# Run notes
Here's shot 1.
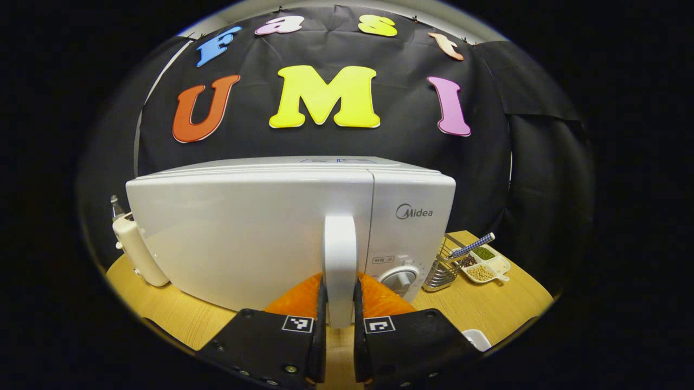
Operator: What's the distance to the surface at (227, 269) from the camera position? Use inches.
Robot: 4.9 in.
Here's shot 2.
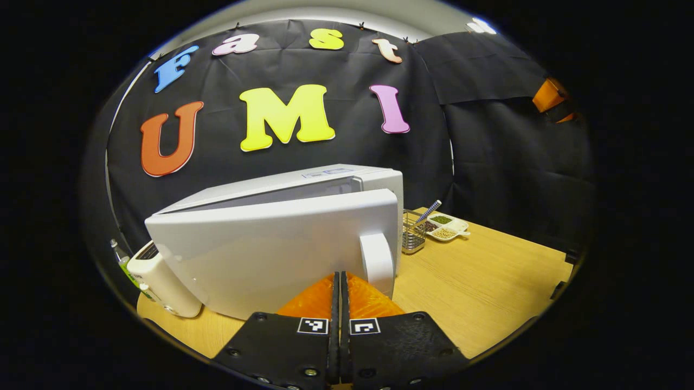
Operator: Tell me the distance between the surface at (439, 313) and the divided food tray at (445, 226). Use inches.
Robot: 13.7 in.
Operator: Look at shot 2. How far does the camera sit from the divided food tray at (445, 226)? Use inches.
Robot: 19.0 in.
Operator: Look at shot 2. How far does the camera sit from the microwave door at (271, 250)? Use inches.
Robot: 4.7 in.
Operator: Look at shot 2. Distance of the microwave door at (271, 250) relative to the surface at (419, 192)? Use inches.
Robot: 31.6 in.
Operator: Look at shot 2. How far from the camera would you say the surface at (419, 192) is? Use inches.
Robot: 31.6 in.
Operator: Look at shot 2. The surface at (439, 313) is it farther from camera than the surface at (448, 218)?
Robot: Nope.
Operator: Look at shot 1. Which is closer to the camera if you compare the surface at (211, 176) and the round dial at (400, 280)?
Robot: The surface at (211, 176).
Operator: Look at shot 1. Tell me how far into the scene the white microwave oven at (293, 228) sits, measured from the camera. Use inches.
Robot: 4.5 in.
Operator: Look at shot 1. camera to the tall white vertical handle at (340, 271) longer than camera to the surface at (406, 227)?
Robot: Nope.
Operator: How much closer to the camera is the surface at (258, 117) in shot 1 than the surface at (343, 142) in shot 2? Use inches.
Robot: 8.0 in.
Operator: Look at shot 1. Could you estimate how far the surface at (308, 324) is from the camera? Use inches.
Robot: 2.4 in.
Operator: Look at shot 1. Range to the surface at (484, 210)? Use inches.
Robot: 21.2 in.
